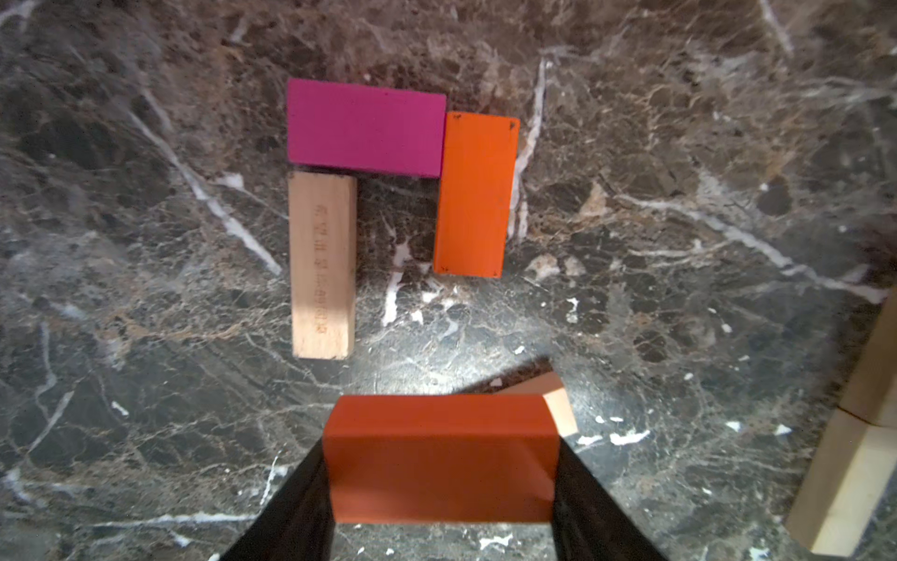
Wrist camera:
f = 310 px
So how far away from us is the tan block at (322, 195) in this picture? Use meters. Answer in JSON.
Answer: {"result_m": 0.127}
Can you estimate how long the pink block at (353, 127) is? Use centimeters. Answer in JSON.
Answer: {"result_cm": 6.0}
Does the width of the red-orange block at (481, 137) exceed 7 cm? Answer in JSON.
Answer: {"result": false}
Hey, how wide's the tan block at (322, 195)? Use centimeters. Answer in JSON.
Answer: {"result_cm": 2.7}
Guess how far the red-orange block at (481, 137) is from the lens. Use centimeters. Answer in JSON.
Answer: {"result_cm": 12.3}
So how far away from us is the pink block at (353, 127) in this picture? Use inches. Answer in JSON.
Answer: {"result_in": 4.8}
